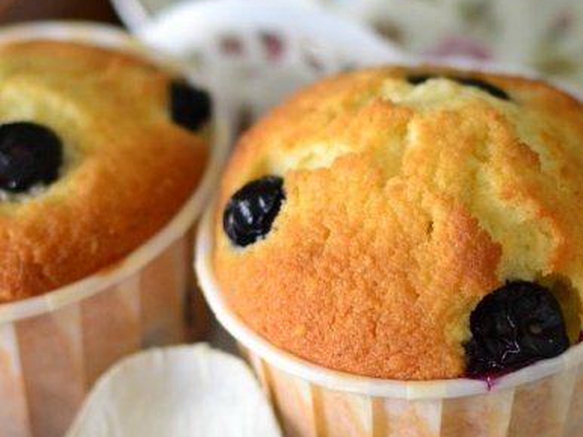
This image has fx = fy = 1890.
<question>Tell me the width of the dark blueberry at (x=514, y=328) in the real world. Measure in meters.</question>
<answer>About 0.015 m.</answer>
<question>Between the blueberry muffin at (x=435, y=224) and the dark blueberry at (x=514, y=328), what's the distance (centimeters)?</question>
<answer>Best guess: 1.9 cm.</answer>
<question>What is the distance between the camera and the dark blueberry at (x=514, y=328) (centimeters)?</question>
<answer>It's about 25.9 cm away.</answer>
